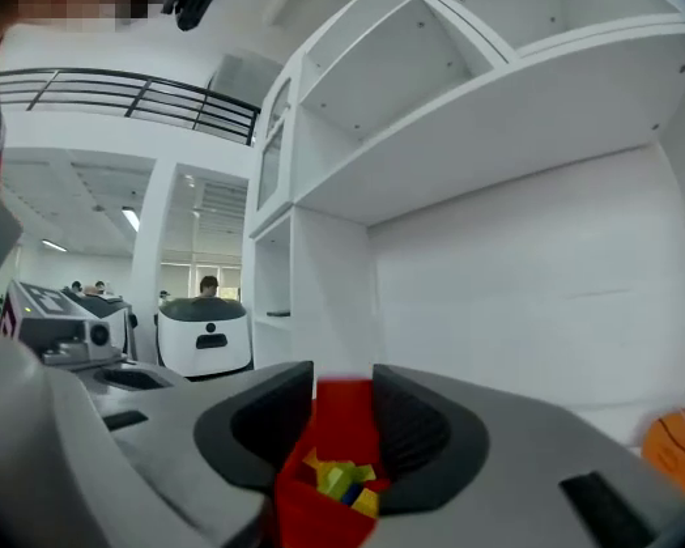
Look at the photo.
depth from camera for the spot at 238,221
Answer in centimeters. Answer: 307.1 centimeters or so.
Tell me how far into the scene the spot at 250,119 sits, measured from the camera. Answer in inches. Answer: 84.3 inches from the camera.
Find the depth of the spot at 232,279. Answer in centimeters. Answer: Somewhere near 351.2 centimeters.
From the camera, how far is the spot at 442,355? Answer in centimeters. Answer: I'd say 36.7 centimeters.
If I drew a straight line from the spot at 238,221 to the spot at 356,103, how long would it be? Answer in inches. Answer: Approximately 127.2 inches.
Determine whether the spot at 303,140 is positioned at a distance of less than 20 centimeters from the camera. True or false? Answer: False.
